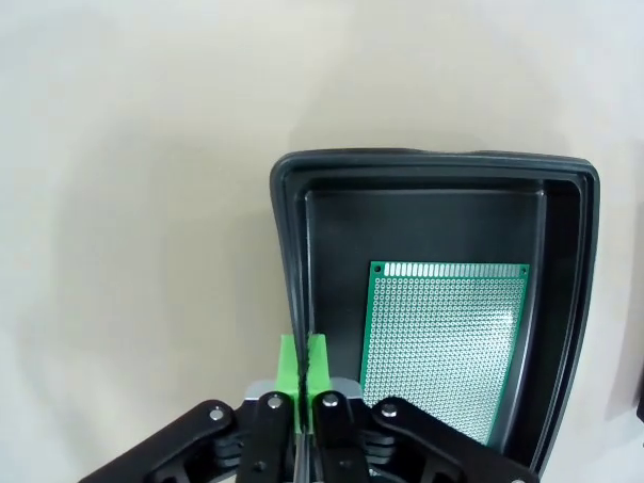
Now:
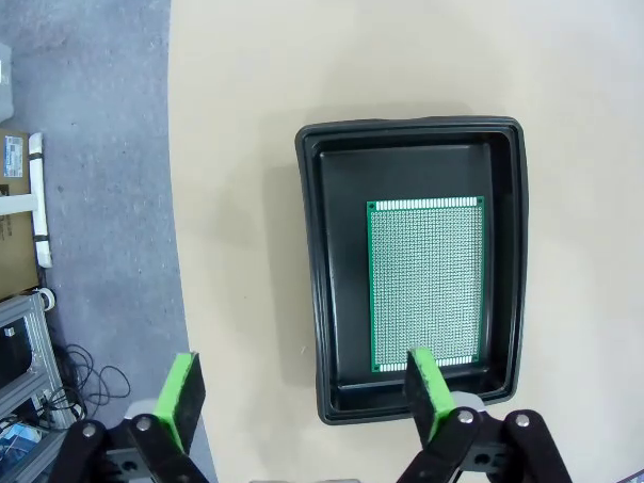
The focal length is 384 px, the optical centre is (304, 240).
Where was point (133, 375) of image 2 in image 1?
hidden
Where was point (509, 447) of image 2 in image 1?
on the gripper
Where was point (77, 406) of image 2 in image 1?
hidden
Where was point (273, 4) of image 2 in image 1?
out of view
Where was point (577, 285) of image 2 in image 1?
hidden
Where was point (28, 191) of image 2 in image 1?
out of view
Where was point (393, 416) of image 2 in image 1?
out of view
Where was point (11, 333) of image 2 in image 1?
out of view
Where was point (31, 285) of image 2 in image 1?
out of view
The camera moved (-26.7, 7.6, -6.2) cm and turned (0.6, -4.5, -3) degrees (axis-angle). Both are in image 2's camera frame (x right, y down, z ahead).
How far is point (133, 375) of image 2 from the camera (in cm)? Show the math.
Same point in image 1: hidden, so can't triangulate
Depth by eye ≈ 124.9 cm
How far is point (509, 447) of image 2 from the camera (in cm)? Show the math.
Same point in image 1: it moves with the camera, so can't triangulate
Depth by eye ≈ 8.7 cm
